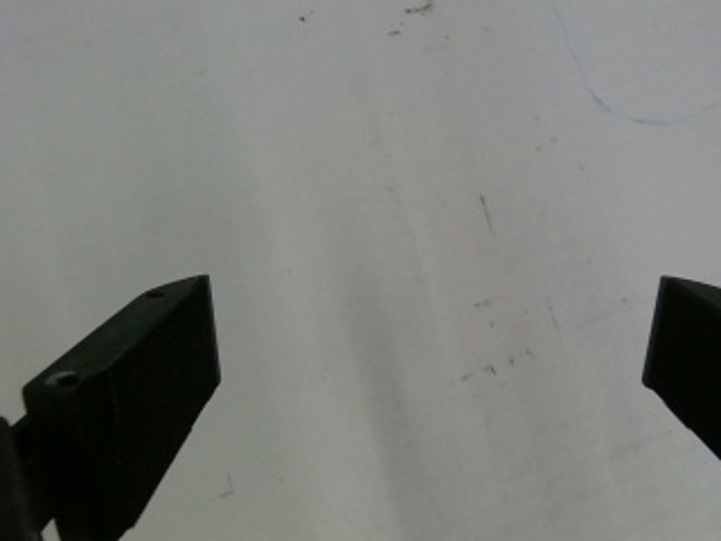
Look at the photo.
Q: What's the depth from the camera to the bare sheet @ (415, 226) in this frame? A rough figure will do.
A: approximately 21 cm
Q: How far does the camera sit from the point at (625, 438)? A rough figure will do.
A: approximately 20 cm
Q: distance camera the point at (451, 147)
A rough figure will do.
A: approximately 21 cm
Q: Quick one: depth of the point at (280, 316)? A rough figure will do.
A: approximately 21 cm
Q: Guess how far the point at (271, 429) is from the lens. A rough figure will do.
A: approximately 20 cm
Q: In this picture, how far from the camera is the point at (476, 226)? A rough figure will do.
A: approximately 21 cm
